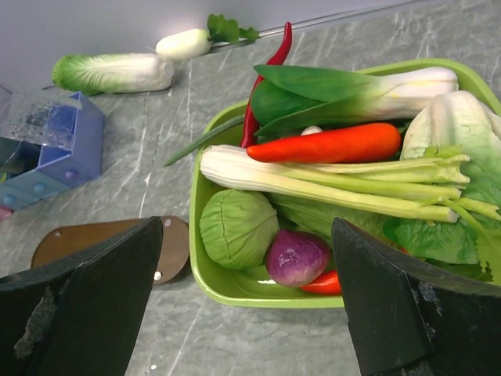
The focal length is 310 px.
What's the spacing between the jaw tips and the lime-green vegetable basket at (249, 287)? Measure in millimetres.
approximately 263 millimetres
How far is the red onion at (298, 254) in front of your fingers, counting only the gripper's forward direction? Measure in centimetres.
approximately 7.3 centimetres
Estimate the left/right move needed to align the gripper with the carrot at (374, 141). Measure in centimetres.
13.5 centimetres to the right
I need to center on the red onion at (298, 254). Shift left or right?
right
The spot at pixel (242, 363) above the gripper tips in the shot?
no
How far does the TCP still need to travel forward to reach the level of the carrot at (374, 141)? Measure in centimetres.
approximately 17.6 centimetres
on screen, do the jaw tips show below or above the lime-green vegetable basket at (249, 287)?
above
